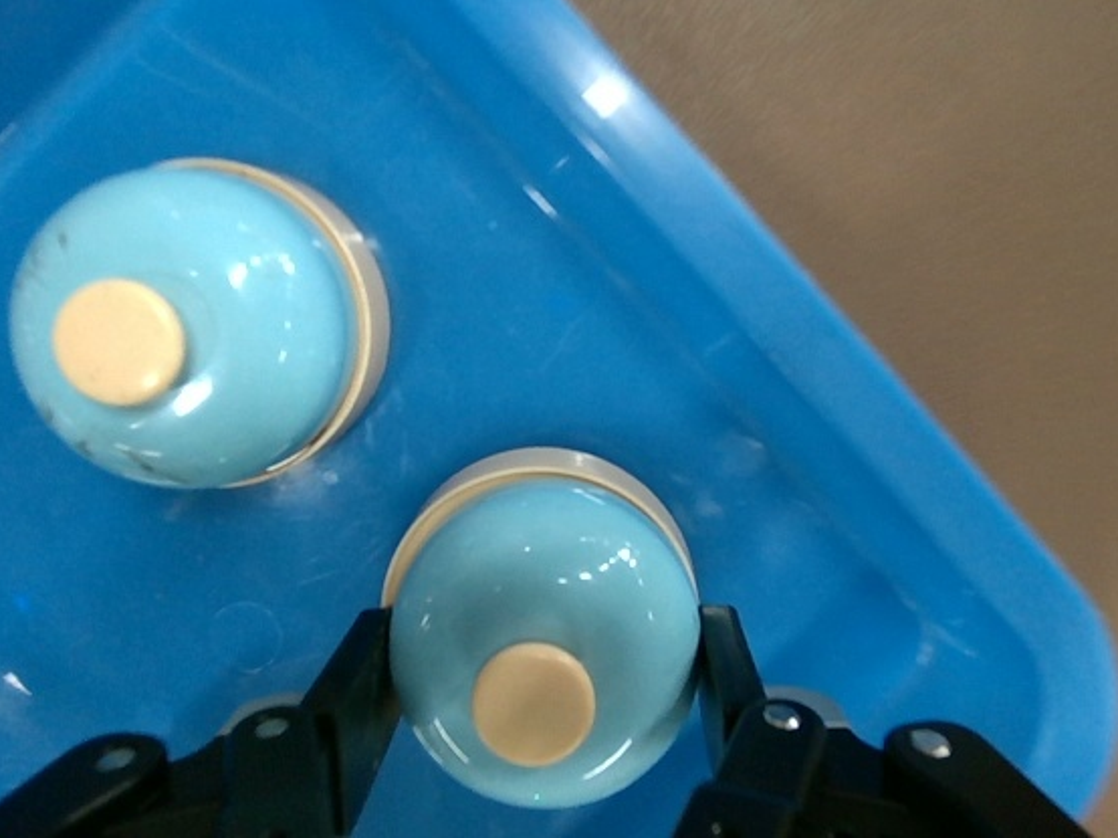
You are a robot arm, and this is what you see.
The span of the cream button at pixel column 116, row 334 from edge to edge is 19 mm.
From the lens, the cream button at pixel column 116, row 334 is about 119 mm away.
The camera is separated from the tray by 156 mm.
